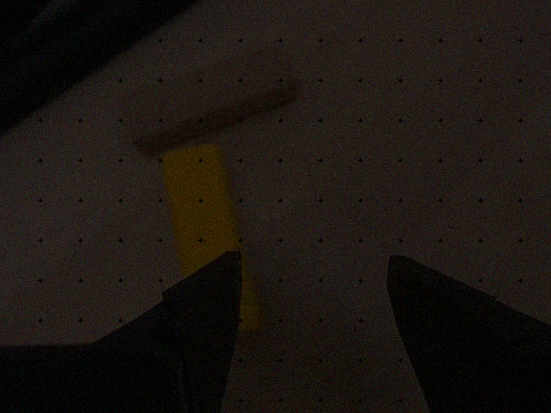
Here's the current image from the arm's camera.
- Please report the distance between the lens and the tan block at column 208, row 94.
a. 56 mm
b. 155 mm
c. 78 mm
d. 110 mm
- b
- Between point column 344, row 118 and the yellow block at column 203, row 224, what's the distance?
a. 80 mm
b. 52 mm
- a
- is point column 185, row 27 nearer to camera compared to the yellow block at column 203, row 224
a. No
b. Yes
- a
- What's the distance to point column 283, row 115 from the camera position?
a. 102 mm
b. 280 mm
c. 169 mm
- c
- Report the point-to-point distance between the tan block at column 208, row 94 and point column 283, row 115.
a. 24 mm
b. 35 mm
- b
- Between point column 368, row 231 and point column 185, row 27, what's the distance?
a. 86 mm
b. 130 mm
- b
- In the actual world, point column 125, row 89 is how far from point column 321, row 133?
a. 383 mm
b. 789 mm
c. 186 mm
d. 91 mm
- d
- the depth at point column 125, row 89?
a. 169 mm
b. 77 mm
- a
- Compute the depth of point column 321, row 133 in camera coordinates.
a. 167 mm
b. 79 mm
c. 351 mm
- a
